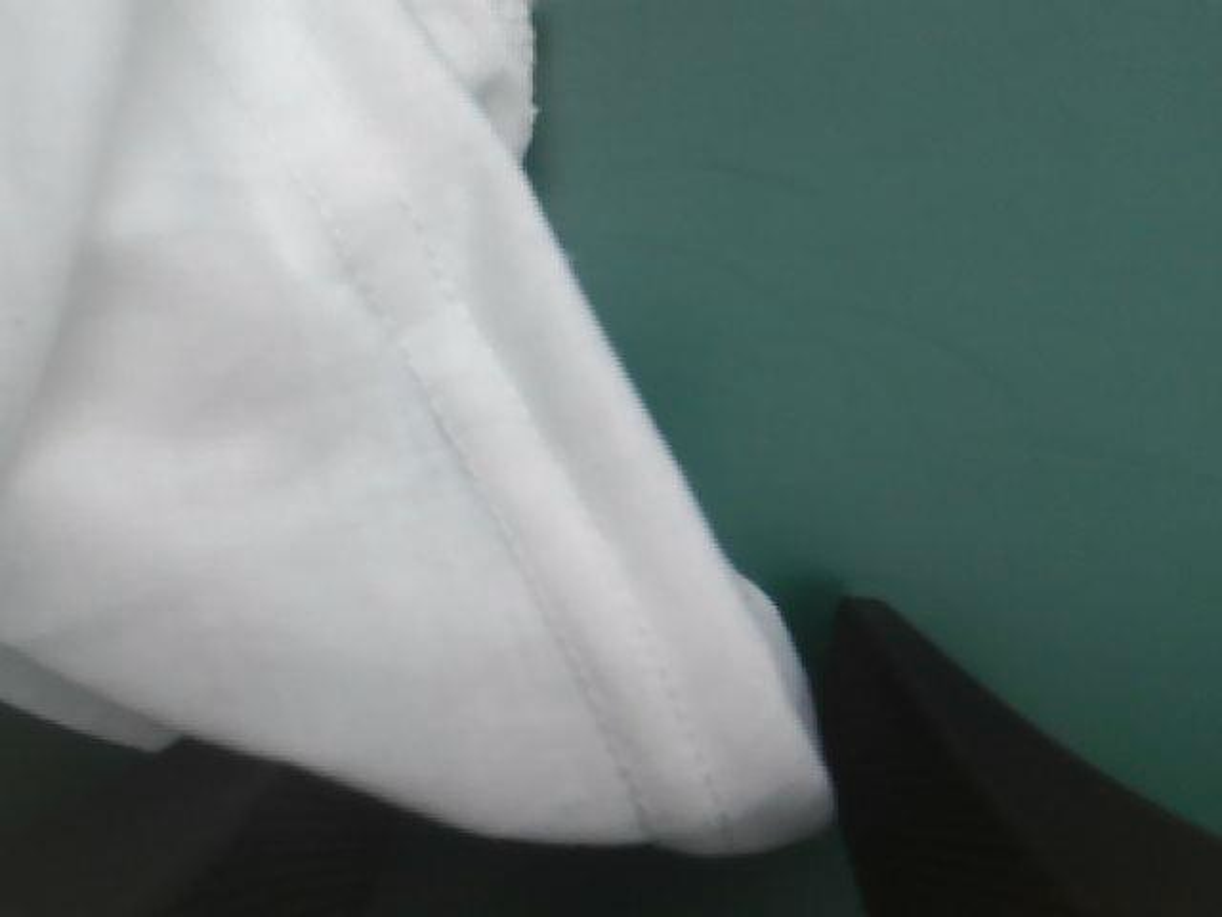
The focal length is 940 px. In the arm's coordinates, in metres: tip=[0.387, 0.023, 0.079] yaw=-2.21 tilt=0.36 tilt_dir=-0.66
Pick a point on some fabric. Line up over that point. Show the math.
Fabric: at (350, 516)
Spot straight below the gripper: (620, 661)
Gap right in the image: about -0.028 m
Gap up in the image: about 0.021 m
Image right, in the arm's axes = (cos(yaw), sin(yaw)) = (cos(-2.21), sin(-2.21)) = (-0.597, -0.803)
Image up, in the arm's axes = (-sin(yaw), cos(yaw)) = (0.803, -0.597)
Move = gap right * image right + gap up * image up = -0.028 * (-0.597, -0.803) + 0.021 * (0.803, -0.597) = (0.034, 0.010) m
Target = tip + move = (0.387, 0.023) + (0.034, 0.010) = (0.421, 0.033) m
Length of the move = sqrt(0.034^2 + 0.010^2) = 0.035 m
Lined up before the move (within 0.02 m)? 0.035 >= 0.02, so no
